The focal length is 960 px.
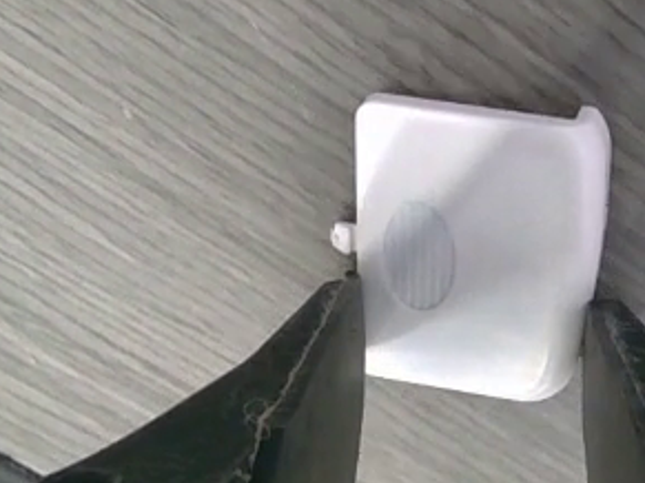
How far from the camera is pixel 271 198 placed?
149 mm

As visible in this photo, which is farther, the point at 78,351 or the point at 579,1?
the point at 78,351

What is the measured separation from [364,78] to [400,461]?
0.07m

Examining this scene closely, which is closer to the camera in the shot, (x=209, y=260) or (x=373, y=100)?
(x=373, y=100)

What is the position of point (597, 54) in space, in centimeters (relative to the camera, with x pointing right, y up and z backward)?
(3.7, 2.5, -12.4)

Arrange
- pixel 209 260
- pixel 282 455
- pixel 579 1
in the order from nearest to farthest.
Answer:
1. pixel 282 455
2. pixel 579 1
3. pixel 209 260

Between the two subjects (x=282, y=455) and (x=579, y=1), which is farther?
(x=579, y=1)

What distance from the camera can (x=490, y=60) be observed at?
128 millimetres

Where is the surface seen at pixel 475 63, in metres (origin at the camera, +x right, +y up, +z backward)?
(0.021, 0.024, -0.129)

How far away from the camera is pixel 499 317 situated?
0.14 meters

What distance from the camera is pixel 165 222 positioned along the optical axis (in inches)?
6.16

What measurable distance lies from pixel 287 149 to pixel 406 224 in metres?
0.02

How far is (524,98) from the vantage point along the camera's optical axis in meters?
0.13

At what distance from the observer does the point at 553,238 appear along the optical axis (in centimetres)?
13.2

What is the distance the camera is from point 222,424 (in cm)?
9.5

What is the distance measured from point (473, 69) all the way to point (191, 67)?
0.131 feet

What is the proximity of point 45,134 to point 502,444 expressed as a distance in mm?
90

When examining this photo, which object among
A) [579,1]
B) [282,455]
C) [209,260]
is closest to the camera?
[282,455]

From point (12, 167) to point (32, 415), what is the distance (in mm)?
53

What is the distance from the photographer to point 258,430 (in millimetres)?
93

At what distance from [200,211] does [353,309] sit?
3.1 cm

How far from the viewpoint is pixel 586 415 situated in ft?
0.44

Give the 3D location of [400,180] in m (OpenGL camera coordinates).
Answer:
(0.011, 0.009, -0.136)
